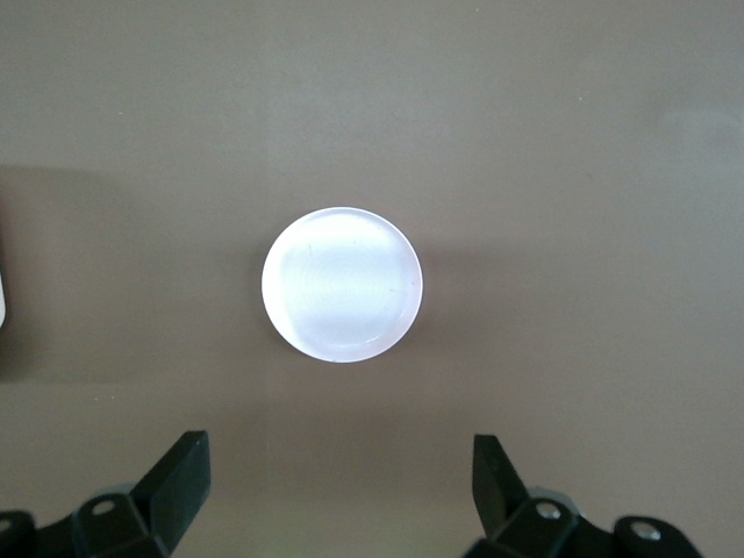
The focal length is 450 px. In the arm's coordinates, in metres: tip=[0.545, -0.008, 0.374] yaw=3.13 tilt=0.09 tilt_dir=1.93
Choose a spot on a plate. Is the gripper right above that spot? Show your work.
Plate: at (342, 281)
Where the gripper would land: (351, 268)
Offset right in the image ~ -0.012 m
Offset up in the image ~ -0.016 m
Image right, in the arm's axes = (cos(yaw), sin(yaw)) = (cos(3.13), sin(3.13)) = (-1.000, 0.012)
Image up, in the arm's axes = (-sin(yaw), cos(yaw)) = (-0.012, -1.000)
Move = offset right * image right + offset up * image up = -0.012 * (-1.000, 0.012) + (-0.016) * (-0.012, -1.000) = (0.012, 0.016) m
Target = tip + move = (0.545, -0.008) + (0.012, 0.016) = (0.557, 0.008) m
Distance to move = sqrt(0.012**2 + 0.016**2) = 0.02000 m
Lined up (within 0.02 m)? 0.02000 >= 0.02, so no
